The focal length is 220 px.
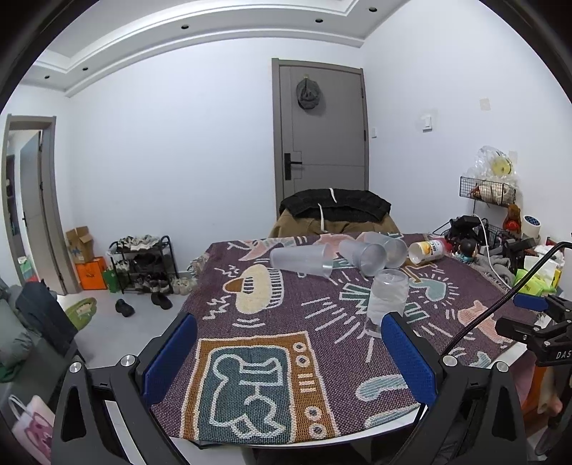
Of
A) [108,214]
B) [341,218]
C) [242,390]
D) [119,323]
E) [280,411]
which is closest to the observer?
[280,411]

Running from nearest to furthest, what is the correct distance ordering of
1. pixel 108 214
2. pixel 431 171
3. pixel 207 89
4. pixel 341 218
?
pixel 341 218
pixel 431 171
pixel 207 89
pixel 108 214

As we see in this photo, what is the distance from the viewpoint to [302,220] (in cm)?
94.3

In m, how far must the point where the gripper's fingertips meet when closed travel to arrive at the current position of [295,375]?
0.200

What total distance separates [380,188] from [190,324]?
1955 millimetres

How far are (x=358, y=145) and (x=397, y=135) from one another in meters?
0.504

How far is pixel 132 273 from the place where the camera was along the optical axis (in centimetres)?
171.8

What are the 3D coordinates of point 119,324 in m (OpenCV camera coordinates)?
(-1.374, 0.623, 1.329)

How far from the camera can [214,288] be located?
1.583ft

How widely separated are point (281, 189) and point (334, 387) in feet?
5.878

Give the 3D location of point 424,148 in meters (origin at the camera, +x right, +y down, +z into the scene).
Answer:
(0.880, -0.642, 1.116)

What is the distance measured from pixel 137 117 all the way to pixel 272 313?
2174 mm

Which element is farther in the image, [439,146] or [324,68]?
[324,68]

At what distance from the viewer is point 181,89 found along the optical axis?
4.653 ft

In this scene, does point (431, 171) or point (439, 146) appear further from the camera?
point (431, 171)

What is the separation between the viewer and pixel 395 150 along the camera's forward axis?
1.437 metres

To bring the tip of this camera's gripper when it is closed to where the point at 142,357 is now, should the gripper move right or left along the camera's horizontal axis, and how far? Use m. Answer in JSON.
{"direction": "left", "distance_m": 0.057}

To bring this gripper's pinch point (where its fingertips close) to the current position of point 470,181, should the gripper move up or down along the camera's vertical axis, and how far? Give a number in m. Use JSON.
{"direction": "up", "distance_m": 0.343}

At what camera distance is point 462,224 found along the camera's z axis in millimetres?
612

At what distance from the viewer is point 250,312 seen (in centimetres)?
41.3

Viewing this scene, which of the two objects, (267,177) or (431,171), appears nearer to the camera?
(431,171)

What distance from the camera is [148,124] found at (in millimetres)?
1475

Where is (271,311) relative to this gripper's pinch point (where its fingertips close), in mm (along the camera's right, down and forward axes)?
(-33, 88, 289)

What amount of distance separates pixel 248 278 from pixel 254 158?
149.2cm

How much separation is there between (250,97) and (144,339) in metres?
2.112

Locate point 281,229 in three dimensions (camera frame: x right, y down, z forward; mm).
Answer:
(-26, -81, 935)

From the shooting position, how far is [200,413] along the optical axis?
0.658 ft
